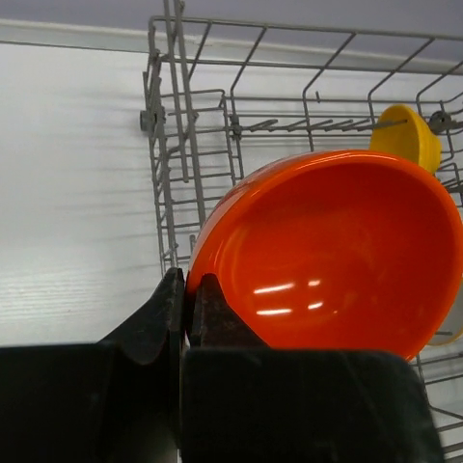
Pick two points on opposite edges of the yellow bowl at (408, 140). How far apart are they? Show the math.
Real size ≈ 7.7 cm
Edge pixels: (385, 126), (440, 147)
Size in the image = √((440 - 385)² + (147 - 126)²) = 59 px
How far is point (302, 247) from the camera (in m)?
0.18
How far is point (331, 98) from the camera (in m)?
0.57
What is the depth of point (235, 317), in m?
0.10
